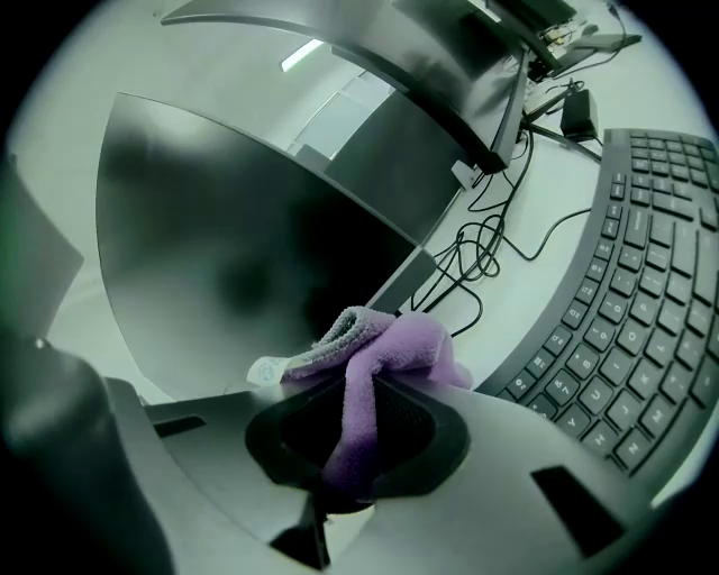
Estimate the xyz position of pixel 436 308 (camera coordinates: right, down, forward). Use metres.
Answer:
(0.105, 0.030, 0.220)

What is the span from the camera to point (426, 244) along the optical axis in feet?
1.107

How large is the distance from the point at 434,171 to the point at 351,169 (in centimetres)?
17.4

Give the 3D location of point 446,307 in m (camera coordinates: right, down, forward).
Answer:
(0.113, 0.027, 0.206)

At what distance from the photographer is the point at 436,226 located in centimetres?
33.8

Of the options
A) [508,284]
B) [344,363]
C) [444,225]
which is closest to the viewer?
[344,363]

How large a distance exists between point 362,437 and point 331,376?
4.6 centimetres

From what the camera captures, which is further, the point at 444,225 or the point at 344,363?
the point at 444,225

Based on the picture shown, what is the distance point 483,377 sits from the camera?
0.120m

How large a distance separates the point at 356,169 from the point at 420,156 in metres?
0.137

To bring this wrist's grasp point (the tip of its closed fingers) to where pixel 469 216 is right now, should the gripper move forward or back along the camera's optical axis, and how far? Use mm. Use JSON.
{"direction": "forward", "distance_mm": 152}

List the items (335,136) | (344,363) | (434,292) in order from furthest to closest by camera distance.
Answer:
1. (335,136)
2. (434,292)
3. (344,363)

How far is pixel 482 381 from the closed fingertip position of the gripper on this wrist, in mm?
120

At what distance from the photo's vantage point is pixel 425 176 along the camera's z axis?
30.0cm

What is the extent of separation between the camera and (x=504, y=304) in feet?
0.453

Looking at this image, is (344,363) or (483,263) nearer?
(344,363)

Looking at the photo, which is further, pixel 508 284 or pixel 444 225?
pixel 444 225

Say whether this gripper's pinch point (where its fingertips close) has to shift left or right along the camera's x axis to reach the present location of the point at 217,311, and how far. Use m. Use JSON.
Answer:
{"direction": "left", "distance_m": 0.091}

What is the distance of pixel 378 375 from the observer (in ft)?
0.321

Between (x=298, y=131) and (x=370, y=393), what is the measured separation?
327.1 cm

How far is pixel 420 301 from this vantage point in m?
0.252

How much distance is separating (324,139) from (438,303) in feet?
9.998

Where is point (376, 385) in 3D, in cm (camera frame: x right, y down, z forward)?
(1.1, 6.2, 9.7)

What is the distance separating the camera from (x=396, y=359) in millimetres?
100

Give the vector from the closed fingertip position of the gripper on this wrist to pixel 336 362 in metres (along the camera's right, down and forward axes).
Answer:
(-0.007, -0.006, -0.008)

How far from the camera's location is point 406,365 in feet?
0.329

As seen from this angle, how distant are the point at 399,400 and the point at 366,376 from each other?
0.028 m
